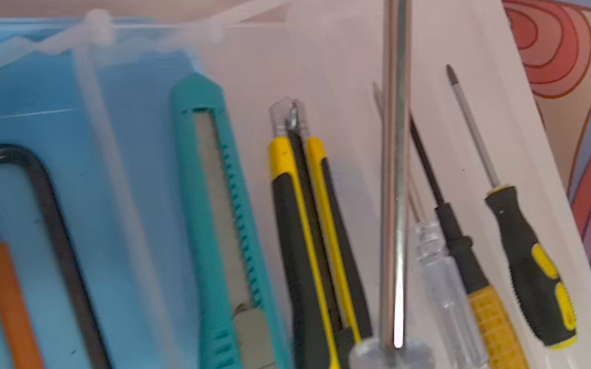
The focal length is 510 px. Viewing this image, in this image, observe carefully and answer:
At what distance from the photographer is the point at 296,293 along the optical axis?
0.229 meters

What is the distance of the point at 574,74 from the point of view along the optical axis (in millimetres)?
557

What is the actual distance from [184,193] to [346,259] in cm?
7.8

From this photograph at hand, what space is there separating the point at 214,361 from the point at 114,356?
8.8 cm

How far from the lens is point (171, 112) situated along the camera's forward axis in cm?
23.5

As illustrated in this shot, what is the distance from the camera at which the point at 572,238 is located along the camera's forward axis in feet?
1.605

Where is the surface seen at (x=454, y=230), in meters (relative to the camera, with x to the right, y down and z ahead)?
(0.080, 0.021, 0.242)

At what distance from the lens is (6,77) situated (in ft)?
0.799

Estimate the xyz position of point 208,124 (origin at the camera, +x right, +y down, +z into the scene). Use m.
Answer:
(-0.036, -0.025, 0.238)

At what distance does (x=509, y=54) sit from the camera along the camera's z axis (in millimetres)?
536

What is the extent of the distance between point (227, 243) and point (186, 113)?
0.185 ft

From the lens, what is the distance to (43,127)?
0.286 meters

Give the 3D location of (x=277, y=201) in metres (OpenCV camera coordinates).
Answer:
(-0.006, 0.007, 0.240)

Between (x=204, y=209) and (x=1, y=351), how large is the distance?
0.363 feet

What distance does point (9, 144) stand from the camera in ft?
0.896

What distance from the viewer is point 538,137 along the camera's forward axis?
0.514 metres

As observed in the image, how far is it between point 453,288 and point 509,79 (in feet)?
1.202
